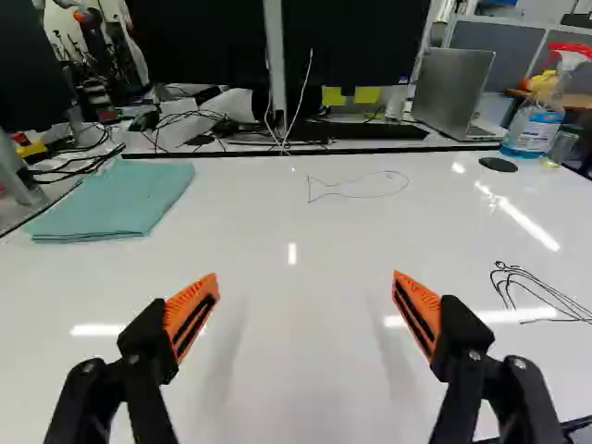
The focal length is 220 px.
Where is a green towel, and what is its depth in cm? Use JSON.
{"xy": [120, 203], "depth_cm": 40.3}
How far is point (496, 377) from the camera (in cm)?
10.0
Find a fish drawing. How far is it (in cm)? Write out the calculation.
Position in the image: (379, 184)
Opposite edges: (308, 189), (409, 182)
Size in the image = √((409 - 308)² + (189 - 182)²) = 101 px
Actual size ≈ 23.3 cm
Depth = focal length · actual size / size in the image = 220 · 23.3 / 101 = 50.8 cm
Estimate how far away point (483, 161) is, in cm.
59.2
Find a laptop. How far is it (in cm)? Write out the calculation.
Position in the image: (453, 74)
Opposite edges: (458, 49), (458, 140)
Size in the image = 140 - 49 = 91 px
Actual size ≈ 26.2 cm
Depth = focal length · actual size / size in the image = 220 · 26.2 / 91 = 63.3 cm
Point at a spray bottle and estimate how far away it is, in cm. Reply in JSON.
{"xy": [539, 116], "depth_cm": 54.4}
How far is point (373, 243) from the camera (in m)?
0.35
